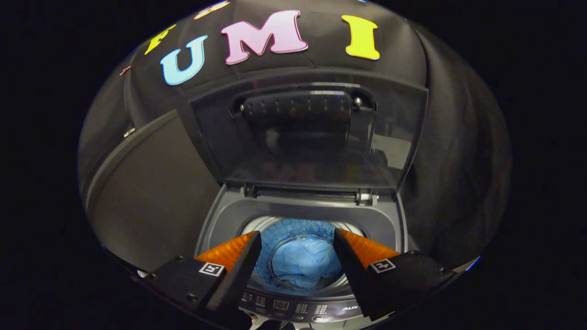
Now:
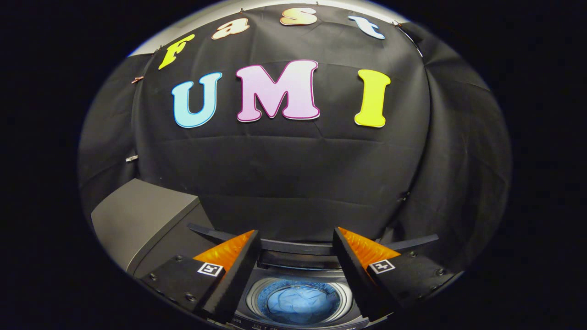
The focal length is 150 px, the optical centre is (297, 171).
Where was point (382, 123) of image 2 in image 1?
[377, 56]
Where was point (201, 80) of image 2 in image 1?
[187, 45]
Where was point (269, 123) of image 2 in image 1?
[258, 61]
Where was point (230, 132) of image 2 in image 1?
[220, 76]
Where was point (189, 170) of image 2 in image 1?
[185, 124]
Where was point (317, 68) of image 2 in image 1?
[300, 14]
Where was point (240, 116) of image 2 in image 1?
[228, 60]
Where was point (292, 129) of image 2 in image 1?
[282, 62]
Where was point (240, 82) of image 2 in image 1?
[226, 36]
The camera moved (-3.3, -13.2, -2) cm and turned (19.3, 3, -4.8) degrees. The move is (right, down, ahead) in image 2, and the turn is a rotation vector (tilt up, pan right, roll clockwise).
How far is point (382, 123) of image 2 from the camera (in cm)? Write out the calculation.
In image 1: (377, 56)
Lens distortion: too large to triangulate
Depth ≈ 58.3 cm
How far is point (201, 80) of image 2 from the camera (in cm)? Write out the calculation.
In image 1: (187, 45)
Lens distortion: too large to triangulate
Depth ≈ 48.8 cm
